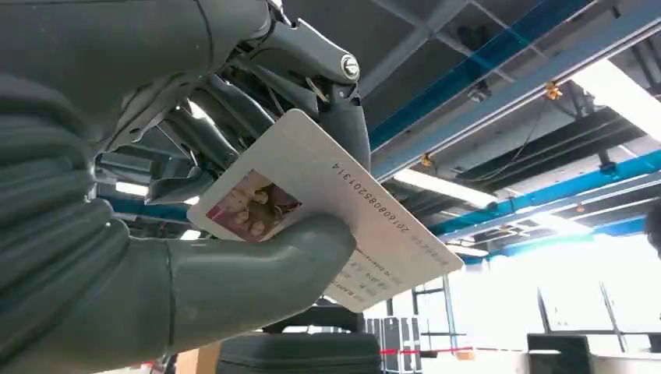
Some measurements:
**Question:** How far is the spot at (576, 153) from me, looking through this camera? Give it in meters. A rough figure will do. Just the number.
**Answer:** 2.87

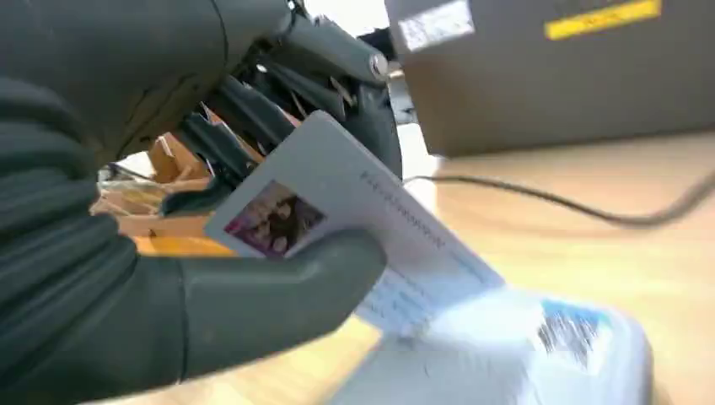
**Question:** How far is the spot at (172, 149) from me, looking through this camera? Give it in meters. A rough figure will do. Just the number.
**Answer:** 0.39

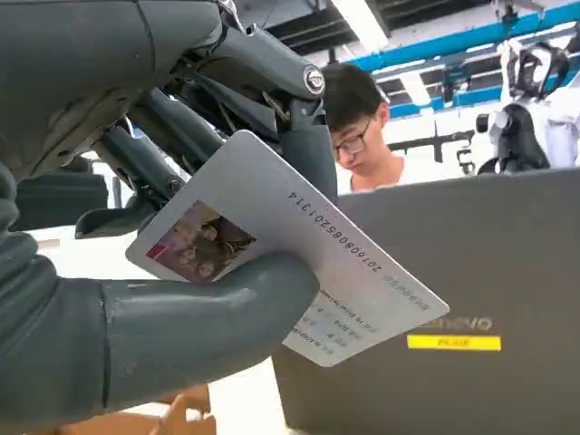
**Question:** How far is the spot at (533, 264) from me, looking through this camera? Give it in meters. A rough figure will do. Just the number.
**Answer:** 0.30

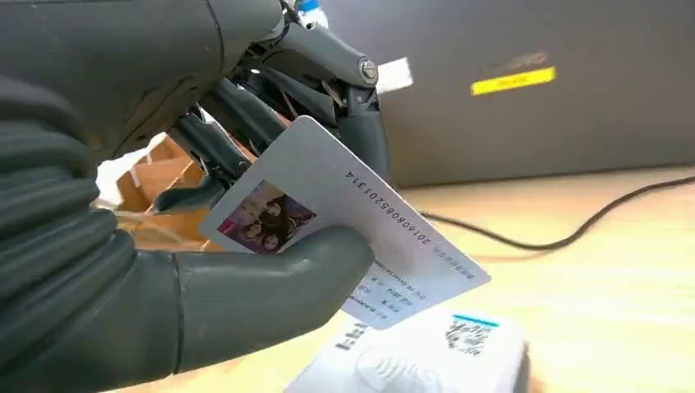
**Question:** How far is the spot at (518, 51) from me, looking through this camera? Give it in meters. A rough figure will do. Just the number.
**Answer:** 0.34

